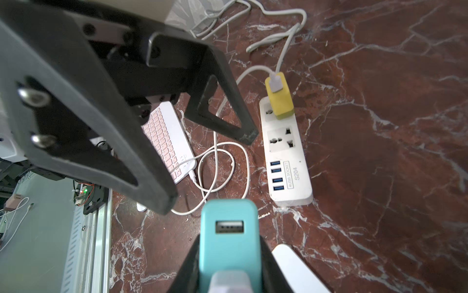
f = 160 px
Relative to the photo, should the yellow charger at pixel column 278, row 93 be pushed down or up so it arrives at the power strip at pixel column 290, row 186?
a. down b. up
a
what's the camera-frame offset from the yellow charger at pixel column 278, row 93 to the teal charger at pixel column 229, row 233 (left/right, up/down, forward/back)?
a. right 6.3 cm, up 9.8 cm and back 13.9 cm b. left 6.3 cm, down 9.8 cm and back 13.9 cm c. right 6.3 cm, down 9.8 cm and back 13.9 cm d. left 6.3 cm, up 9.8 cm and back 13.9 cm
b
To reach the teal charger at pixel column 229, row 233, which is stationary, would the power strip move closer to the camera or farther from the camera?
a. farther b. closer
b
